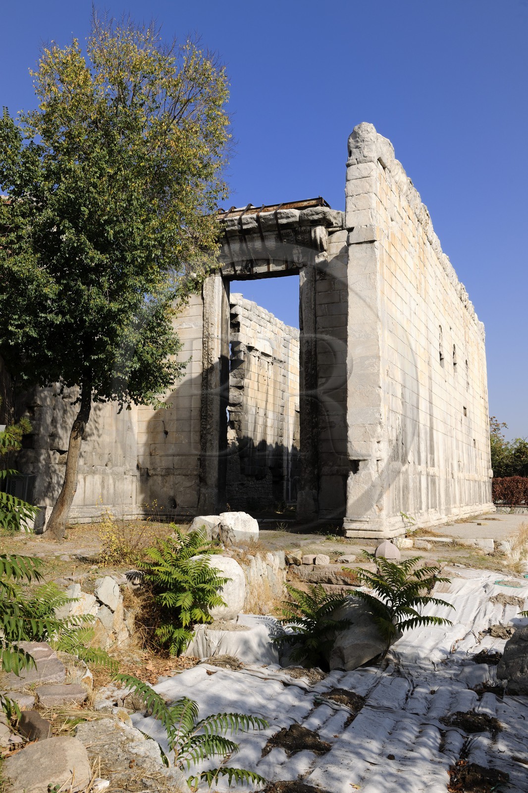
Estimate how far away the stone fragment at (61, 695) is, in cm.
600.0
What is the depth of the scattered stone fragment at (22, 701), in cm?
622.7
